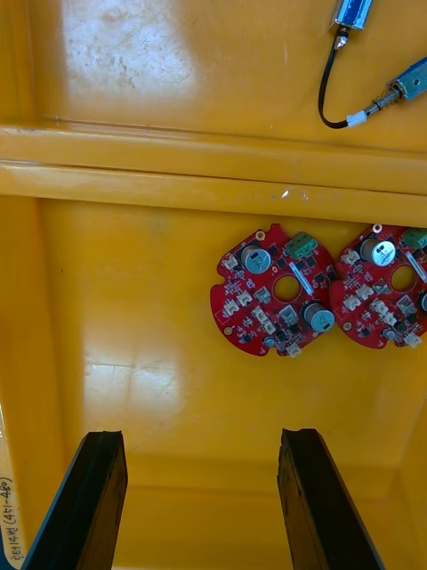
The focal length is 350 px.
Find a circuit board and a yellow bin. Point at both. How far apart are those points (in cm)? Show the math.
Circuit board: at (249, 312), depth: about 24.2 cm
Yellow bin: at (124, 166), depth: about 16.0 cm
Gap across the image: about 10.1 cm
Depth gap = 24.2 - 16.0 = 8.2 cm
Distance = sqrt(gap across the image^2 + depth gap^2) = sqrt(10.1^2 + 8.2^2) = 13.0 cm
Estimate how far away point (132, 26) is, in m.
0.196
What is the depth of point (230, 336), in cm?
24.7
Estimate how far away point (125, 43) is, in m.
0.199
